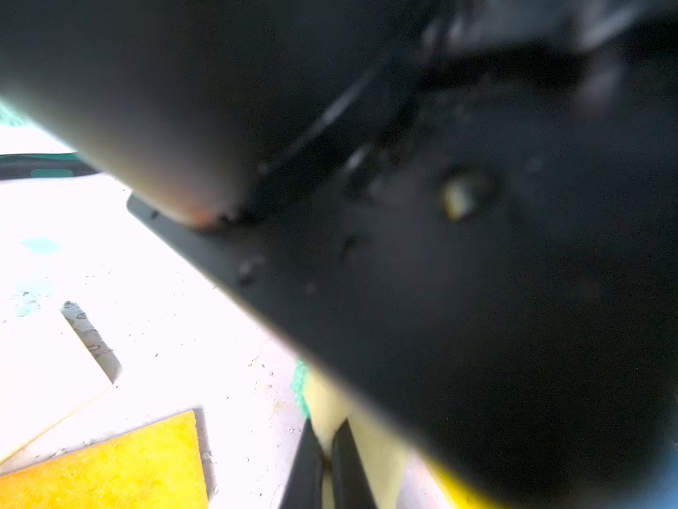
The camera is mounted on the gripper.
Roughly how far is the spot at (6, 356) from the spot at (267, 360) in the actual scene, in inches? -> 7.3
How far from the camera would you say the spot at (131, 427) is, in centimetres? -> 20.6
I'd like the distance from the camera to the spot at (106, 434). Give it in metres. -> 0.197
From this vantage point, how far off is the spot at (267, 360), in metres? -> 0.281
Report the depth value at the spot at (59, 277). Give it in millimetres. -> 220
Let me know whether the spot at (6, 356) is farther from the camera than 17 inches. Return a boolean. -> false
